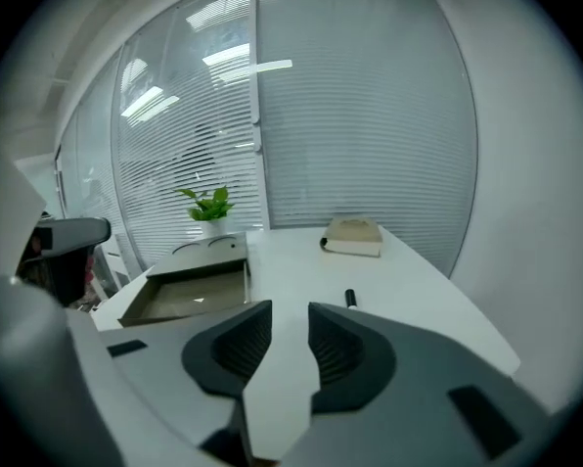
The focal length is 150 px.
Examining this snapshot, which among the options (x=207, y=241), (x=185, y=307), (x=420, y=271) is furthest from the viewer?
(x=207, y=241)

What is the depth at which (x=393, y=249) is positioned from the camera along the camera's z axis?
1.215 feet

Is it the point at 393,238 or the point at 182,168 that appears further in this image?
the point at 182,168

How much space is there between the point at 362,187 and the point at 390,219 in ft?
0.640

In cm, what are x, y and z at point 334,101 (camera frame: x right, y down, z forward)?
(15.2, -48.4, 41.8)

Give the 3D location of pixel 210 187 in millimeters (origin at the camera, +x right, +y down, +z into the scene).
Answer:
(-352, -199, 583)

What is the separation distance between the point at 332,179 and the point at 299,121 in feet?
0.818

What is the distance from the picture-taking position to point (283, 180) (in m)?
0.553

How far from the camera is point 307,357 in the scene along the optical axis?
0.153 m

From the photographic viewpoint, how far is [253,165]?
53.8cm

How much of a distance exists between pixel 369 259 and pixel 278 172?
0.440 m

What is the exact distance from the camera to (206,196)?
59.6 centimetres

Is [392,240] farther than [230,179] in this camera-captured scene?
No

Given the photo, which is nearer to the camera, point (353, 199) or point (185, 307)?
point (185, 307)

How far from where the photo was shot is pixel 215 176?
565 millimetres

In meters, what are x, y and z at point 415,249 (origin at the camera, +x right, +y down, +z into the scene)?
(0.603, 0.078, 0.588)

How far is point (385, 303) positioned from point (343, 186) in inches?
17.49

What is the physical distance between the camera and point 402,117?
397 mm

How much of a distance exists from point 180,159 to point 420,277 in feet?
3.100

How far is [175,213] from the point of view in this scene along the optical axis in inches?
25.22

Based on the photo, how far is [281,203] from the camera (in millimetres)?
587

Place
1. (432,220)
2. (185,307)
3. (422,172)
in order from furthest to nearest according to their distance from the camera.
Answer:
1. (432,220)
2. (422,172)
3. (185,307)

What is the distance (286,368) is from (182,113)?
0.913m
